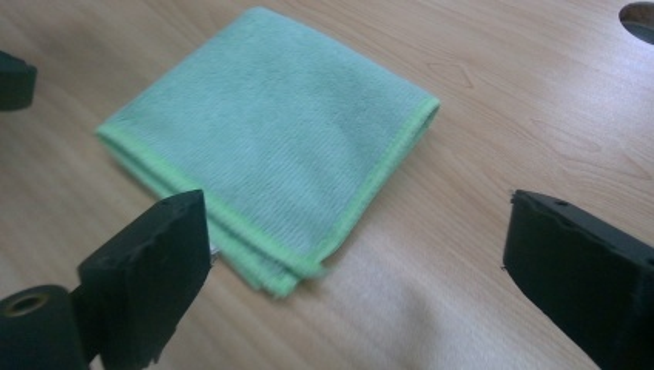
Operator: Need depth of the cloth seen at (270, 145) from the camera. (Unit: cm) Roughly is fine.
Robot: 15 centimetres.
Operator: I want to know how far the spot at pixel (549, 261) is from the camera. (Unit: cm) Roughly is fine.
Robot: 8 centimetres.
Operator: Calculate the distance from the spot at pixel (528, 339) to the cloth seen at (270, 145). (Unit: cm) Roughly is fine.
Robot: 14 centimetres.
